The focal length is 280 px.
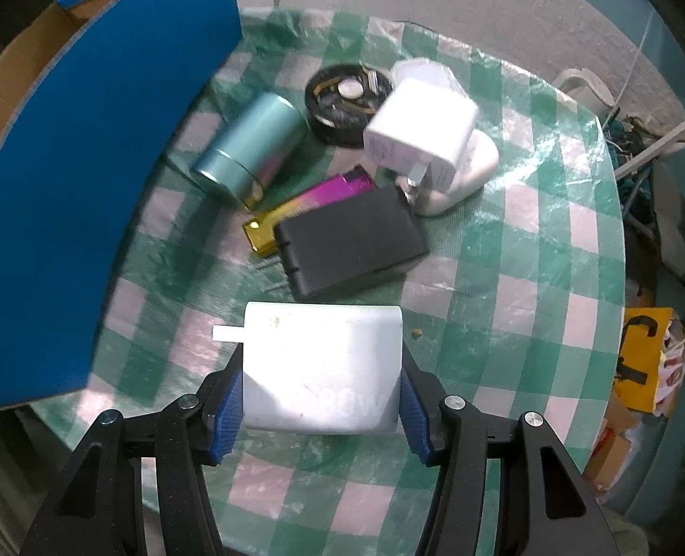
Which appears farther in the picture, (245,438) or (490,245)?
(490,245)

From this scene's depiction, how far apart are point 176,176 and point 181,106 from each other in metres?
0.053

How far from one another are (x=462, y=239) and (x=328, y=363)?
4.68 inches

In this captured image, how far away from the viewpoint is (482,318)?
156 millimetres

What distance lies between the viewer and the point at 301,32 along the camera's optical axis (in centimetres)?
17.1

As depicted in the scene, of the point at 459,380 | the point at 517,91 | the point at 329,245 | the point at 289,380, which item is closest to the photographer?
the point at 289,380

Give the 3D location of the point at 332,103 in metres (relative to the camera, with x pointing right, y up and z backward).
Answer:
(-0.005, 0.105, -0.149)

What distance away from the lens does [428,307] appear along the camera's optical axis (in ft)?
0.519

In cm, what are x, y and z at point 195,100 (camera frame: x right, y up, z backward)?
(-11.6, 14.4, -17.4)

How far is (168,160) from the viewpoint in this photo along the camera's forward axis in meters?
0.168

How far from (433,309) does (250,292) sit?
105mm

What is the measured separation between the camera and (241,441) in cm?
13.3

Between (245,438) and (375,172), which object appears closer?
(245,438)

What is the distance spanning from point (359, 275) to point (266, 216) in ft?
0.228

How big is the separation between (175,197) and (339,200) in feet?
0.390

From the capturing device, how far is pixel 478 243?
0.164 meters

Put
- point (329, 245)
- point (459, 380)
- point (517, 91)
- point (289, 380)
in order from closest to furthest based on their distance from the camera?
point (289, 380), point (329, 245), point (459, 380), point (517, 91)

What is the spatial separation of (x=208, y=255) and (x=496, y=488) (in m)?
0.244

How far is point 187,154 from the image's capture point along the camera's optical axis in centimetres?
16.9

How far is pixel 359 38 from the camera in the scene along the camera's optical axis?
0.171m

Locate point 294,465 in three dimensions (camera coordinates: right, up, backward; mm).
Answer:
(-25, -105, -132)

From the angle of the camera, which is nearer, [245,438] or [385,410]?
[385,410]

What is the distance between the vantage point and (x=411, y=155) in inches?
4.92
